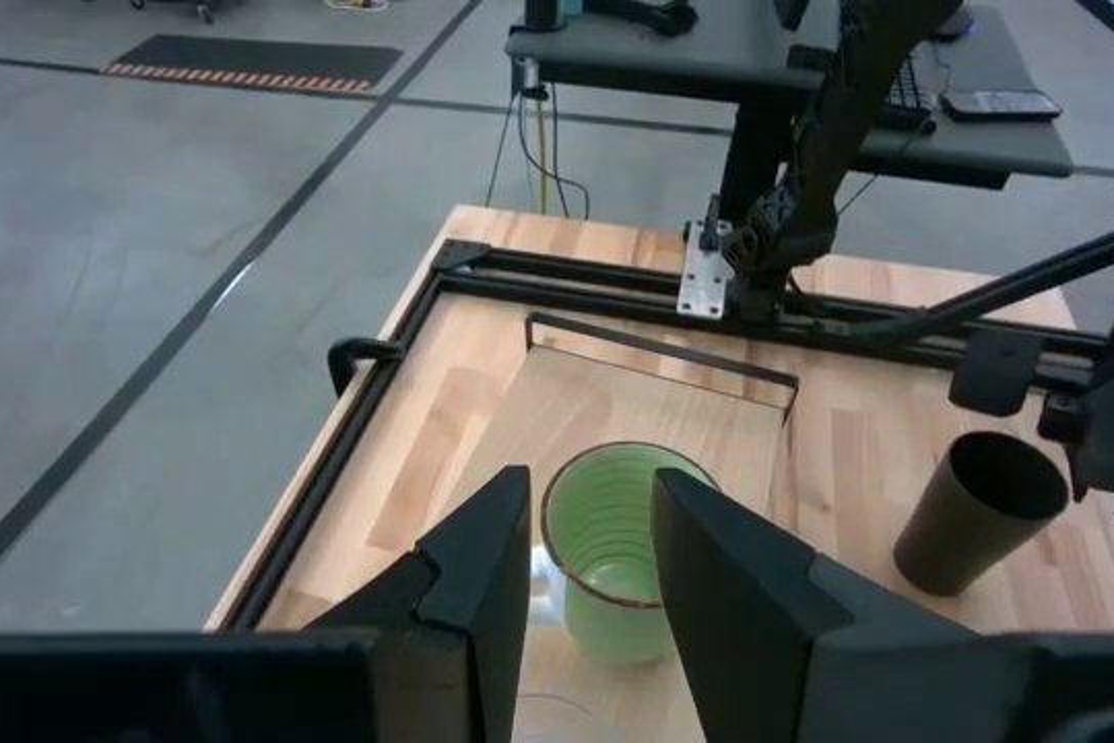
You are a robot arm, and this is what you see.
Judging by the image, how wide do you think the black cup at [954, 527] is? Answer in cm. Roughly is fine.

I'd put it at 8cm.

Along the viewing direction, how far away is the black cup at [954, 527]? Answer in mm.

That's 482mm.

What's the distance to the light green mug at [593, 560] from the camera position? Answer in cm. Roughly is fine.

Roughly 37cm.

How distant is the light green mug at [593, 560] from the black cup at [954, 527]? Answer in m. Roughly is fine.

Estimated: 0.30m.

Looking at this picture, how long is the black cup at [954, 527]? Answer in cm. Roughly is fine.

14cm.

